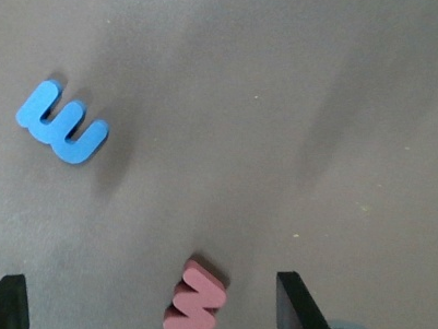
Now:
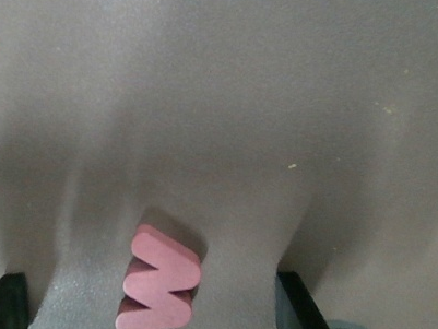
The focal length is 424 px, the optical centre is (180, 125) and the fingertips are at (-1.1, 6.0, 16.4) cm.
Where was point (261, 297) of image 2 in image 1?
[262, 317]
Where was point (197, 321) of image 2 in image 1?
out of view
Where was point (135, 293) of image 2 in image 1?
[180, 305]
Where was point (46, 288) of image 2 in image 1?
[120, 295]
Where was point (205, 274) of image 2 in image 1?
[228, 298]
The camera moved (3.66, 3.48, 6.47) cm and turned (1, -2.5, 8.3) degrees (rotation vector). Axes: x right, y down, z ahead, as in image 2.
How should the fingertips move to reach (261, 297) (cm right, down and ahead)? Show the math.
Match in image 1: (262, 317)
Lens distortion: small
With the camera's turn undone = (262, 317) rotated by (-1, 2.5, -8.3) degrees = (310, 313)
Shift in x = 310 - 261 = 49 px
Pixels from centre = 310 - 180 = 130 px
Depth = (focal length * move right - pixels from centre * move ahead) / shift = (424 * 3.66 - 130 * 6.47) / 49 = (1551.84 - 841.1) / 49 = 710.74 / 49 = 14.5 cm
Right of the camera = (x - centre x) * depth / focal length = (261 - 180) * 14.5 / 424 = 2.8 cm
Down from the camera = (y - centre y) * depth / focal length = (297 - 125) * 14.5 / 424 = 5.9 cm
From the fingertips = (right, down, depth) - fingertips = (2.8, 5.9, 14.5) - (-1.1, 6.0, 16.4) = (3.9, -0.1, -1.9) cm
Between the fingers? maybe
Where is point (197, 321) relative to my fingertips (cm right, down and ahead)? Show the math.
Match in image 1: out of view, so can't triangulate
Depth by eye: about 14.7 cm
Right of the camera = (x - centre x) * depth / focal length = (197 - 180) * 14.7 / 424 = 0.6 cm
Down from the camera = (y - centre y) * depth / focal length = (321 - 125) * 14.7 / 424 = 6.8 cm
From the fingertips = (right, down, depth) - fingertips = (0.6, 6.8, 14.7) - (-1.1, 6.0, 16.4) = (1.7, 0.8, -1.7) cm
Between the fingers? yes
